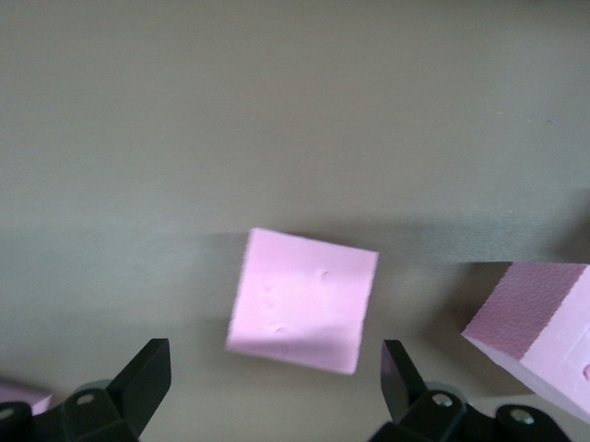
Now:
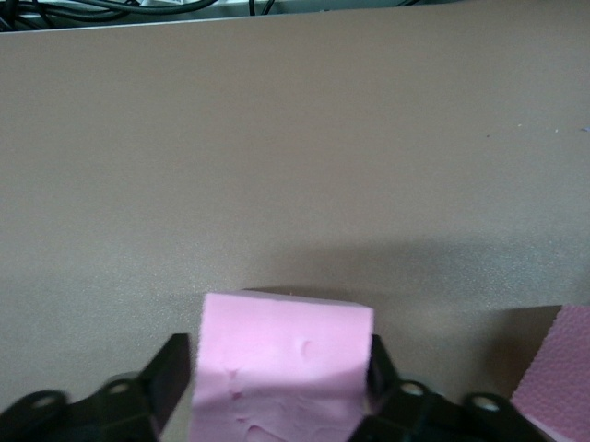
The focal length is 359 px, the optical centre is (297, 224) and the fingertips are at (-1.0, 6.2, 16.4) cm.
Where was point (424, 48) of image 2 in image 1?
[426, 36]
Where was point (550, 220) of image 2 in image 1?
[513, 194]
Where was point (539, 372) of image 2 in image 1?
[488, 310]
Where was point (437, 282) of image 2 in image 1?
[418, 237]
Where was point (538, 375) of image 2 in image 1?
[487, 312]
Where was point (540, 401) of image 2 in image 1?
[485, 329]
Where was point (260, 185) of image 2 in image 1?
[279, 147]
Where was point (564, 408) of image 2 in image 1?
[500, 332]
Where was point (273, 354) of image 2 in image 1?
[300, 277]
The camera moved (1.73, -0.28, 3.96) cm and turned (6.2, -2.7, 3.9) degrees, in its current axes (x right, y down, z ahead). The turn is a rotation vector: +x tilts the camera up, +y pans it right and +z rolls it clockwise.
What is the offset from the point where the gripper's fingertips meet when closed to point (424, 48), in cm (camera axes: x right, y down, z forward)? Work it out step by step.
In image 1: (426, 36)
Lens distortion: small
Corrected for the turn = (426, 36) rotated by (-6.2, 2.7, -3.9) degrees = (427, 72)
Disparity in y = 72 − 48 = 24 px
Pixels from centre = 72 − 224 = -152 px
Depth = (focal length × move down − pixels from centre × move ahead) ÷ disparity = (359 × (-0.28) − (-152) × 3.96) ÷ 24 = (-100.52 − (-601.92)) ÷ 24 = 501.4 ÷ 24 = 20.9 cm
Right of the camera ≈ 7.5 cm
Down from the camera ≈ -10.4 cm
Offset = (right, down, depth) − fingertips = (7.5, -10.4, 20.9) − (-1.0, 6.2, 16.4) = (8.5, -16.6, 4.5) cm
Is that point where the fingertips would close? no
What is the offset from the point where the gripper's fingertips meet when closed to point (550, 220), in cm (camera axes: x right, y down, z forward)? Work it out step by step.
In image 1: (513, 194)
Lens distortion: small
Corrected for the turn = (513, 194) rotated by (-6.2, 2.7, -3.9) degrees = (534, 217)
Disparity in x = 534 − 550 = -16 px
Pixels from centre = 534 − 297 = 237 px
Depth = (focal length × move right − pixels from centre × move ahead) ÷ disparity = (359 × 1.73 − 237 × 3.96) ÷ (-16) = (621.07 − 938.52) ÷ (-16) = -317.45 ÷ (-16) = 19.8 cm
Right of the camera ≈ 14.1 cm
Down from the camera ≈ -0.2 cm
Offset = (right, down, depth) − fingertips = (14.1, -0.2, 19.8) − (-1.0, 6.2, 16.4) = (15.1, -6.4, 3.4) cm
Is that point where the fingertips would close? no
